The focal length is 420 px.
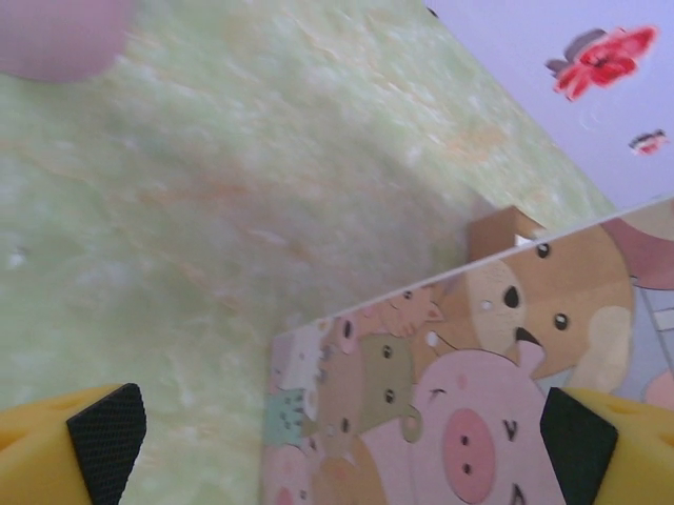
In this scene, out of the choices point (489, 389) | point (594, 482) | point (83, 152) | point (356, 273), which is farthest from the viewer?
point (356, 273)

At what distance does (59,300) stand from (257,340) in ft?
0.374

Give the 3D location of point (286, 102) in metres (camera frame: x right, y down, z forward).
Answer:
(-0.043, -0.128, 0.352)

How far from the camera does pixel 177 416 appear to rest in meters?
0.231

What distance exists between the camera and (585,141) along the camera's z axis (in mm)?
629

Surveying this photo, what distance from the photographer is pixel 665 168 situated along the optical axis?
0.625 metres

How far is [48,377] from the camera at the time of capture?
0.204 metres

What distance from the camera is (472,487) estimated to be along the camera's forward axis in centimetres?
14.9

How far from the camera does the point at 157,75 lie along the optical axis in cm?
29.0

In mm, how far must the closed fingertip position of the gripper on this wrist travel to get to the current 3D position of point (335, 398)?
129

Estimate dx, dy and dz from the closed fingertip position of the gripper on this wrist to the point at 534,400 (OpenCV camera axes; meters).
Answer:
(0.067, 0.022, 0.047)

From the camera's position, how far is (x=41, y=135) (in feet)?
0.776

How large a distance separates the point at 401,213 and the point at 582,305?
25.8cm

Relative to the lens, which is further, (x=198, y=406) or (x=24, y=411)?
(x=198, y=406)

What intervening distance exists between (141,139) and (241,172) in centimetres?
6.9

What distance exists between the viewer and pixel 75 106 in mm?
252

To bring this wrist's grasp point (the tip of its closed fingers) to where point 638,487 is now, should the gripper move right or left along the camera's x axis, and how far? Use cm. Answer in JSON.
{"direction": "right", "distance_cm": 4.7}

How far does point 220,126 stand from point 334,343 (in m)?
0.185

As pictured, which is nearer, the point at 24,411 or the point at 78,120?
the point at 24,411

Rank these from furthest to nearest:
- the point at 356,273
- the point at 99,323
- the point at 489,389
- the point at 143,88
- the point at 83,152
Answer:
1. the point at 356,273
2. the point at 143,88
3. the point at 83,152
4. the point at 99,323
5. the point at 489,389

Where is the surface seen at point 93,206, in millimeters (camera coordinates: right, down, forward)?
(-143, -27, 240)

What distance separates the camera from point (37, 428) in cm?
7.0

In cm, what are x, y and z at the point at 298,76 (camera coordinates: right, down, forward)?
(-3.5, -15.8, 37.0)

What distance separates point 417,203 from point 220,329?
234 millimetres

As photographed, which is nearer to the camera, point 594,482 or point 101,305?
point 594,482

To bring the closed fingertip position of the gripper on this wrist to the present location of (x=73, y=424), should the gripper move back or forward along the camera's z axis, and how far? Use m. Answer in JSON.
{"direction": "back", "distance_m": 0.024}

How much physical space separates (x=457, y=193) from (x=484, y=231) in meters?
0.057
